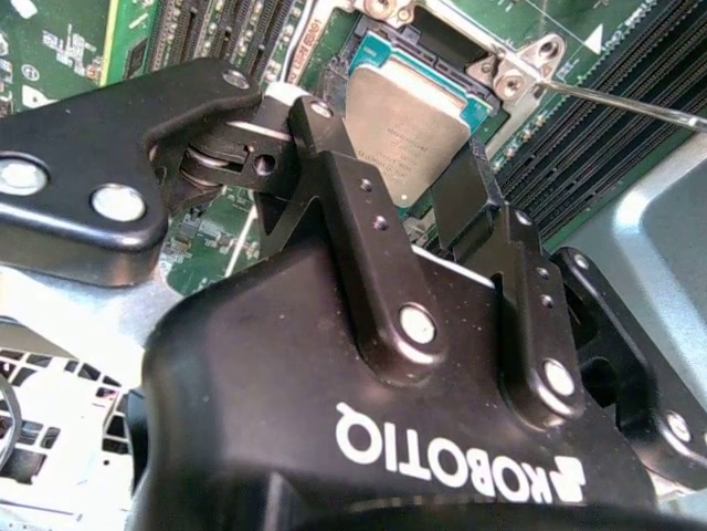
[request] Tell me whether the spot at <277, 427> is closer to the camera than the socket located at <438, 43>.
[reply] yes
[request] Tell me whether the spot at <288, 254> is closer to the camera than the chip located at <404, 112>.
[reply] yes
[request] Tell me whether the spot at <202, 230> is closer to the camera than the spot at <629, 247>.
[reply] no
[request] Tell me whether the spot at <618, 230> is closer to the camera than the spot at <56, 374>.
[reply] yes
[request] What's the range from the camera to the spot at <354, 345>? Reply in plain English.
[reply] About 2.4 inches.
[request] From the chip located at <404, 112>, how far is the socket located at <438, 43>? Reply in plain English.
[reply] It's about 0.8 inches.
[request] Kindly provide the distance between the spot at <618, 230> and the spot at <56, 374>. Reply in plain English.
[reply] Around 11.1 inches, point to point.
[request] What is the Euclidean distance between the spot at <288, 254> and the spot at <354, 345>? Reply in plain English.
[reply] Estimated: 0.7 inches.
